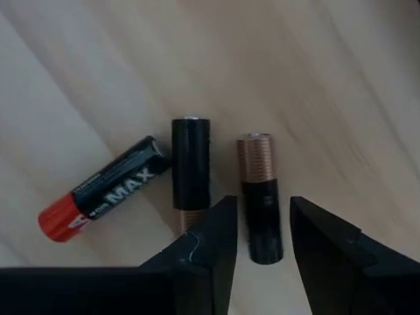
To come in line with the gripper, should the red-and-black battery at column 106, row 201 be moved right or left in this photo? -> right
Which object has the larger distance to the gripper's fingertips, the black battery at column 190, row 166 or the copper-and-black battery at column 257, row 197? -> the black battery
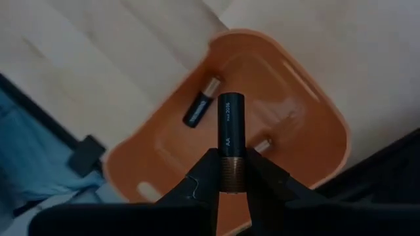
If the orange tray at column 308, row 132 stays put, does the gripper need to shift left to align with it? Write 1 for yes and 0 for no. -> 0
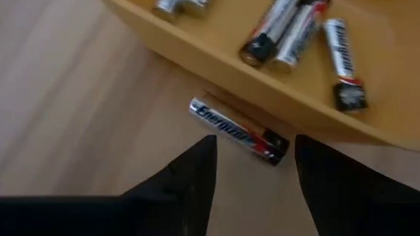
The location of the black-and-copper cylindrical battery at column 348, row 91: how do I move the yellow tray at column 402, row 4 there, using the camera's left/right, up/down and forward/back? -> left by 1.3 inches, down by 1.9 inches, back by 0.4 inches
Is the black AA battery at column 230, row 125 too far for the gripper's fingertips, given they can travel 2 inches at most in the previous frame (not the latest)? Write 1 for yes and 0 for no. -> 0
